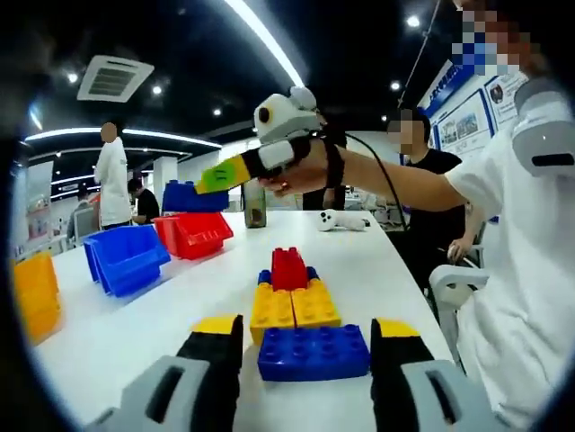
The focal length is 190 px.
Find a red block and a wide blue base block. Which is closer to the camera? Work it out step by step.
Red block: at (290, 266), depth ≈ 17.2 cm
Wide blue base block: at (314, 352), depth ≈ 9.5 cm
Comparison: 9.5 < 17.2
Closer to the camera: wide blue base block
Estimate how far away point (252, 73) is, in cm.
211.7
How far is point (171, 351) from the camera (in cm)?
10.1
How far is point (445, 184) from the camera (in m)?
0.282
